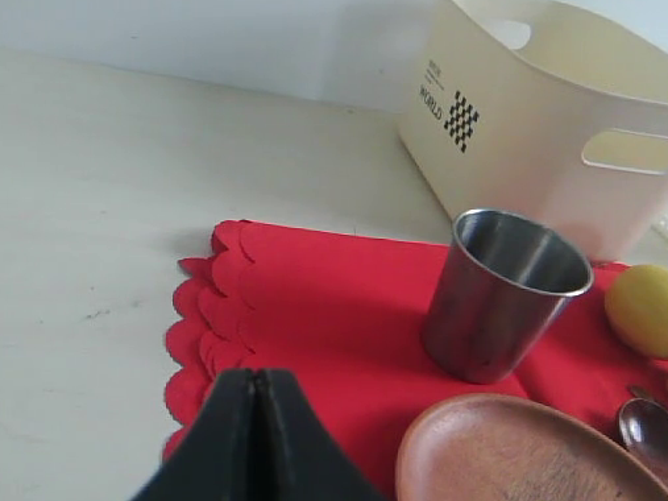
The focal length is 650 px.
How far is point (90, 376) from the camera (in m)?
0.32
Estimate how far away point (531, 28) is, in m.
0.62
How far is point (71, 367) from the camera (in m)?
0.32
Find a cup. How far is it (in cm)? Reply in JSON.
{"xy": [500, 294], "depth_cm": 33.0}
